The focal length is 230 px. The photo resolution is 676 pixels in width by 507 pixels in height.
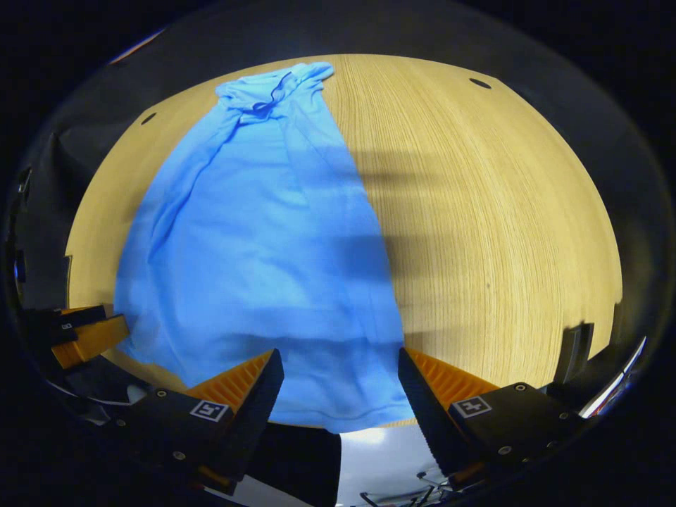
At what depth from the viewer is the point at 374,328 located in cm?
15.1

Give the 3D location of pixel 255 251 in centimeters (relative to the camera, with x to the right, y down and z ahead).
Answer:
(-6.6, -0.2, 17.4)

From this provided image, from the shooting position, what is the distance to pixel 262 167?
0.204 m

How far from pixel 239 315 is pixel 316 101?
12.07 inches

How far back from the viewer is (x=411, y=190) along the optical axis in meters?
0.189

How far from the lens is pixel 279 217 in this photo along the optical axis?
182mm

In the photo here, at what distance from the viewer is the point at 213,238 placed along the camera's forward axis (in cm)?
17.9

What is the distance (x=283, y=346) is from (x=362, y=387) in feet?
0.227

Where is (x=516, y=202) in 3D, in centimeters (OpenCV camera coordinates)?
(19.2, -6.4, 18.1)

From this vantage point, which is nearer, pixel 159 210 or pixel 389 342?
pixel 389 342

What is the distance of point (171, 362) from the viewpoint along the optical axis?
145mm

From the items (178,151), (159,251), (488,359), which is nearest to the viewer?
(488,359)

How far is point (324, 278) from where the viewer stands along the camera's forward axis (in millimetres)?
164

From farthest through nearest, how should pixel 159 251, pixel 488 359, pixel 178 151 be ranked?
pixel 178 151
pixel 159 251
pixel 488 359

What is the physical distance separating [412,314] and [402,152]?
17.8 cm

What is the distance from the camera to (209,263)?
0.563ft

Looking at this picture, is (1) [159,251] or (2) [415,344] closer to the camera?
(2) [415,344]

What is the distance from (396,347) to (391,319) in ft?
0.081

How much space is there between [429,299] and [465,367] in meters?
0.074

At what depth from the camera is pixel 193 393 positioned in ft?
0.239

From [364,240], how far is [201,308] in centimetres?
14.9

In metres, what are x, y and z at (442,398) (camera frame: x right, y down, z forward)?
(0.048, 0.074, 0.073)
